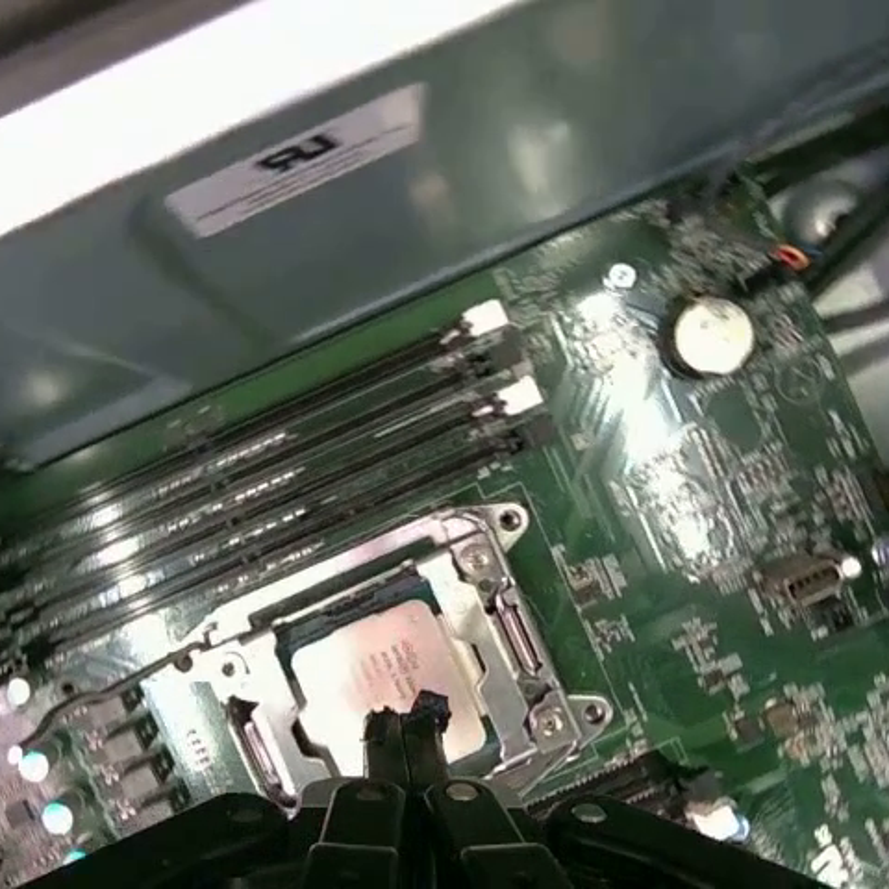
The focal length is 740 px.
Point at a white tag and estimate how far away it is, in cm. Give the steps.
Position in the image: (382, 128)
Edges: (181, 218), (422, 109)
Size in pixels = sqrt((422 - 181)^2 + (218 - 109)^2) = 265 px
True size: about 3.0 cm
Distance = focal length * true size / size in pixels = 740 * 3.0 / 265 = 8.4 cm
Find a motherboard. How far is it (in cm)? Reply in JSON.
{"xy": [578, 495], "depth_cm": 19.5}
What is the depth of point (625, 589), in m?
0.20
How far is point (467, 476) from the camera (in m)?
0.19
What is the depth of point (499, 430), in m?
0.19
